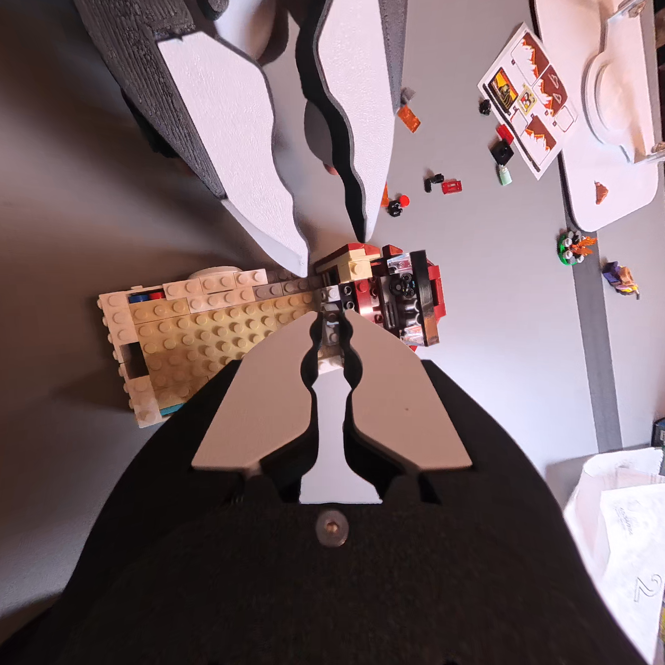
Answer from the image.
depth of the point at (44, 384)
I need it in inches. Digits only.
5.3

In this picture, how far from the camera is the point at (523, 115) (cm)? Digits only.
24.2

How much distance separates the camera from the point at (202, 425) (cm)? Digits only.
7.2

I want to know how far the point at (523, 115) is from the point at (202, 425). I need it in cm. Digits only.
33.7

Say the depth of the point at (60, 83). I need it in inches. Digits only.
5.1

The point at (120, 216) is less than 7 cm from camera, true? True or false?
false

